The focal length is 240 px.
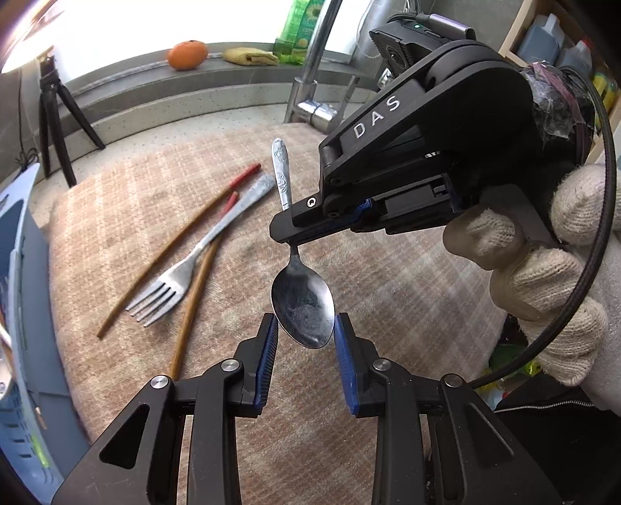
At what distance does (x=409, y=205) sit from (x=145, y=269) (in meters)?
0.186

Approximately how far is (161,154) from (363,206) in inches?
9.16

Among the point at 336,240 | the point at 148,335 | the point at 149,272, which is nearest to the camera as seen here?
the point at 148,335

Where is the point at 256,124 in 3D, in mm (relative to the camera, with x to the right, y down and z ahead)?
(-86, -230, 359)

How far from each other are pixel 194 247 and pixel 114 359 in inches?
4.27

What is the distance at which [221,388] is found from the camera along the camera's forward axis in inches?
2.55

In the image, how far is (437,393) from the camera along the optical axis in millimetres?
64

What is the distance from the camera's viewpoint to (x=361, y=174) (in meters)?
0.087

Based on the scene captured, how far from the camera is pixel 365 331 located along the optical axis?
0.576 ft

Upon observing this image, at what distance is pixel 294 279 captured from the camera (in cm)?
13.7

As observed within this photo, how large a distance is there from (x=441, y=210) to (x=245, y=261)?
0.141m

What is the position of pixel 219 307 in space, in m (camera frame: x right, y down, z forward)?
(-0.061, 0.034, 0.158)

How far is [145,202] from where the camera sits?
0.180 meters

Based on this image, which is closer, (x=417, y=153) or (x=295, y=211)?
(x=417, y=153)

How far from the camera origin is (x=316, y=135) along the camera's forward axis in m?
0.301

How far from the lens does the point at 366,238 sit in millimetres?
221

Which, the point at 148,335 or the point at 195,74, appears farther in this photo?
the point at 195,74

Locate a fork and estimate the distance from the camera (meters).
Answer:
[184, 270], 0.162 meters
